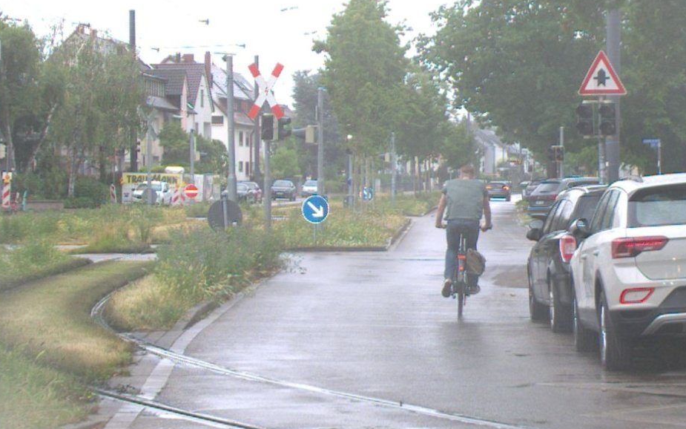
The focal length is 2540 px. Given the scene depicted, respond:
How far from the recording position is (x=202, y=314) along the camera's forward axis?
26287 millimetres

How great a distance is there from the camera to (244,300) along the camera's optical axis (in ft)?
95.3

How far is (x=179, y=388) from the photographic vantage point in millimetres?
17954

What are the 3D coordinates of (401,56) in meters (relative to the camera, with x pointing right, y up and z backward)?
(1.58, 4.26, -68.59)

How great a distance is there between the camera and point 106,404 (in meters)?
16.7

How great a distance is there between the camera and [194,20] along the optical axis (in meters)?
55.7

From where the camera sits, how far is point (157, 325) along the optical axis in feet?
84.6

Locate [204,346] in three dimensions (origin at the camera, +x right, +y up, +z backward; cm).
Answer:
(-124, -117, -2280)

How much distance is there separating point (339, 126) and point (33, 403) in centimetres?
4622

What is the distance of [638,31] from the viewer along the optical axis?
139 feet

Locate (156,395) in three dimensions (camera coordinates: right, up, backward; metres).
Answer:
(-1.28, -1.24, -17.52)

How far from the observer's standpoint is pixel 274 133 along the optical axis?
5613 cm

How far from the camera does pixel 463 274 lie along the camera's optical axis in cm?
2812
